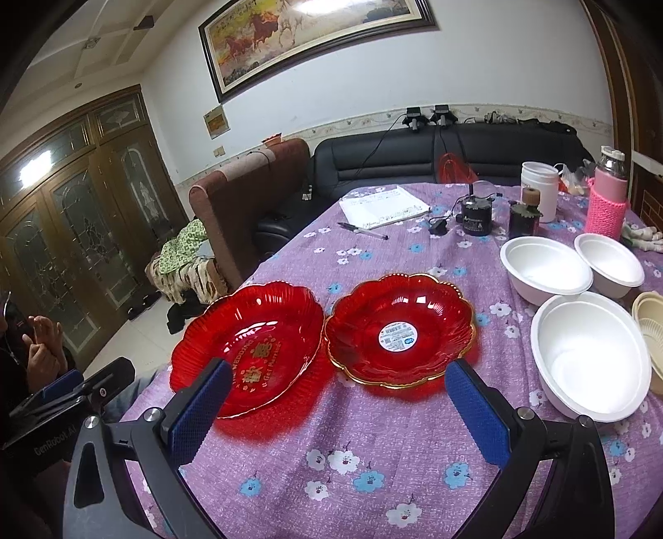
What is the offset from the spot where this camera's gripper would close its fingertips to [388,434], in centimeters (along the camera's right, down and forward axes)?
(4.2, 9.1, 5.9)

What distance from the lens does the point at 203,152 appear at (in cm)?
219.2

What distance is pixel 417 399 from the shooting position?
0.207 metres

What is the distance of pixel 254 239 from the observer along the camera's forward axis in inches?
55.78

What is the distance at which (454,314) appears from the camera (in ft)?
0.846

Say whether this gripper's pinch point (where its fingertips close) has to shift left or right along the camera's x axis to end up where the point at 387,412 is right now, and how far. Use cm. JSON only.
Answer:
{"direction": "right", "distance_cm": 4.3}

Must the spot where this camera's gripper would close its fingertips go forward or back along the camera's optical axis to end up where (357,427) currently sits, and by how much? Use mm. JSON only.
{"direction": "forward", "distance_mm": 71}

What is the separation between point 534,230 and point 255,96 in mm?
2202

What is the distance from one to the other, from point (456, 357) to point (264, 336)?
234 mm

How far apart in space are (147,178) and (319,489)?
3451 millimetres

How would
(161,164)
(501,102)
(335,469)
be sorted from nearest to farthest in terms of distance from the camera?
(335,469), (501,102), (161,164)

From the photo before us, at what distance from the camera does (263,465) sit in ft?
0.589

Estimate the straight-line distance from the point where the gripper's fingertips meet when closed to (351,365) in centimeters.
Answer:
11.8

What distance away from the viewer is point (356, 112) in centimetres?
146.1

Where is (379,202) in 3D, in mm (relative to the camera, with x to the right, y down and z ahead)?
(99, -200, 591)

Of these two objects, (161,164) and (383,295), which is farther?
(161,164)

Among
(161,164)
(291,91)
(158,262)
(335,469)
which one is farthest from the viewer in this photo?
(161,164)

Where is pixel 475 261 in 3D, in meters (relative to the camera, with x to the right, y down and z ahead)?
(0.202, -0.036, 0.336)

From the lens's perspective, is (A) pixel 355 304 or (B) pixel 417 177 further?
(B) pixel 417 177

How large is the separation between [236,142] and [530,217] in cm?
242.7

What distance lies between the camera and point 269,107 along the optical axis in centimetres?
164.3

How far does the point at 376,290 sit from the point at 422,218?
0.827 ft

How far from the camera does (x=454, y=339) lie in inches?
9.35

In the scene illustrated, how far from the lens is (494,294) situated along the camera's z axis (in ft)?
0.901

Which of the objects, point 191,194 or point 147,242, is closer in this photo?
point 191,194

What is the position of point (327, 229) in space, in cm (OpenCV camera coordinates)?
(-2.2, -12.0, 53.9)

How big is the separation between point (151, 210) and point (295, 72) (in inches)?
91.15
